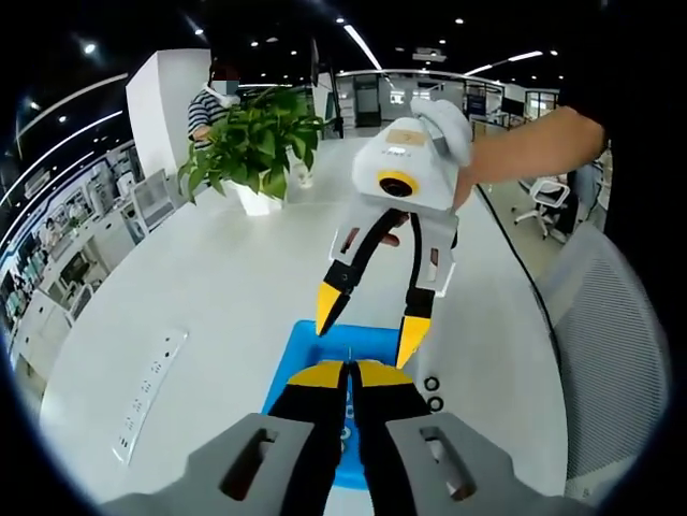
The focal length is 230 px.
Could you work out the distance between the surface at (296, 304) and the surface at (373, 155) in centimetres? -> 26.5
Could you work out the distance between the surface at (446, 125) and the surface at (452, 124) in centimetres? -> 0.5
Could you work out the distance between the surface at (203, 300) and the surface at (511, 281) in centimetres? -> 56.1
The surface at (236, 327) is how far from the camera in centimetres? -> 30.8
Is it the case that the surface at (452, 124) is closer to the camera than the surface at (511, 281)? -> Yes.
